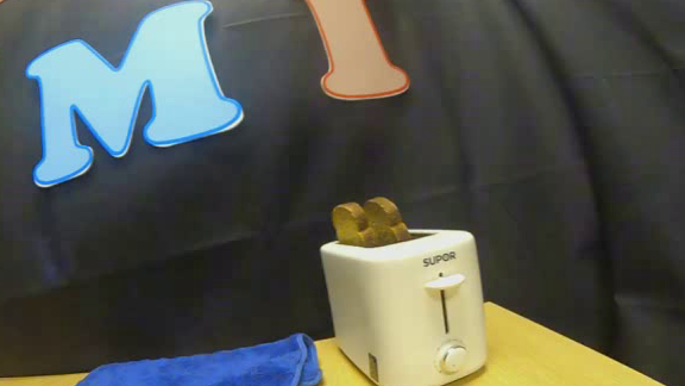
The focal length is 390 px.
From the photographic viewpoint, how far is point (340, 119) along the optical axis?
62.3cm

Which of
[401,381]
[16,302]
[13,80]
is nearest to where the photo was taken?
[401,381]

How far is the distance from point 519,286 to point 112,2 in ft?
3.07

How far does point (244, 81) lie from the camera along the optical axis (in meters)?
0.59

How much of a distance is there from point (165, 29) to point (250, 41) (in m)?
0.15

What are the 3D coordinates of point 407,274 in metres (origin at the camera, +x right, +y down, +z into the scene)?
(0.059, 0.079, 0.327)

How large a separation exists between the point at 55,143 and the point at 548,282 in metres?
0.85

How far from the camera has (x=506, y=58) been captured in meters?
0.61

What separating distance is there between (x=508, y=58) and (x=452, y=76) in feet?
0.41

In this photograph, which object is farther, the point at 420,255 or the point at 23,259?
the point at 23,259

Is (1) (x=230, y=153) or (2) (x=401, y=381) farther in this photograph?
(1) (x=230, y=153)

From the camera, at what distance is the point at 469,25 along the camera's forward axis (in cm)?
65.6

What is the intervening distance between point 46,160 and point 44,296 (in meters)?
0.26

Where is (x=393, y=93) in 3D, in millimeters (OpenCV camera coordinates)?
(96, -202, 659)

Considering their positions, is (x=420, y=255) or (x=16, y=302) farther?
(x=16, y=302)

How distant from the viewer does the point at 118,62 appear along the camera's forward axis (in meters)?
0.54

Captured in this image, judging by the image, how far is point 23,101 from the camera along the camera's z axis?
0.49 metres

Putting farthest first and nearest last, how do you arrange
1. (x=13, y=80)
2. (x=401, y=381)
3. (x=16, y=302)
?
(x=13, y=80) > (x=16, y=302) > (x=401, y=381)

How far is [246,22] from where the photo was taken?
1.997 feet

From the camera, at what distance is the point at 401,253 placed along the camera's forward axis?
0.33 meters

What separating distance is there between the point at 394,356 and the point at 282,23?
2.030 ft

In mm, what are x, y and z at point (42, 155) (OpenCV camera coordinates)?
(-479, -104, 487)

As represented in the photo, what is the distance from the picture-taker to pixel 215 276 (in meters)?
0.54
